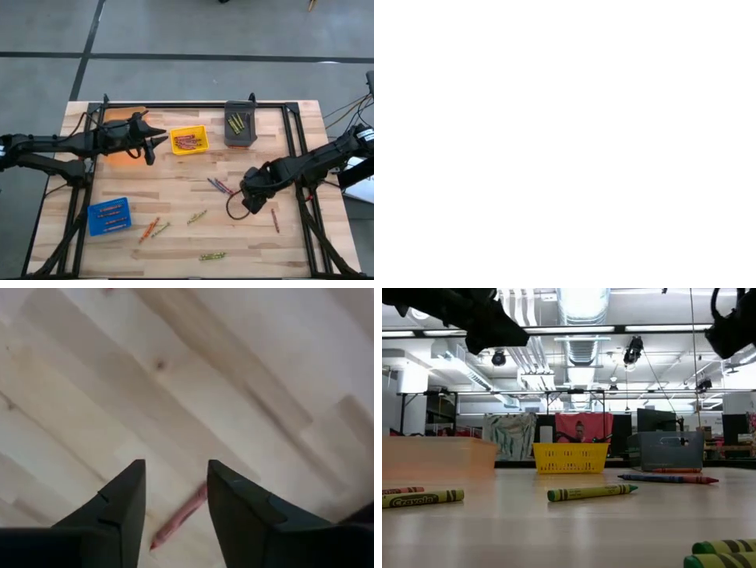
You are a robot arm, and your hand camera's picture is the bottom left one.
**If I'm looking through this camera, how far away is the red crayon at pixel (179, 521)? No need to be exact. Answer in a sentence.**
From the lens, the red crayon at pixel (179, 521) is about 230 mm away.

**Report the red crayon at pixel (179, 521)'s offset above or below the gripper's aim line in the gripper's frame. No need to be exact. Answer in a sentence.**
The vertical component of the red crayon at pixel (179, 521)'s offset from the gripper axis, in the wrist image, is 100 mm down.

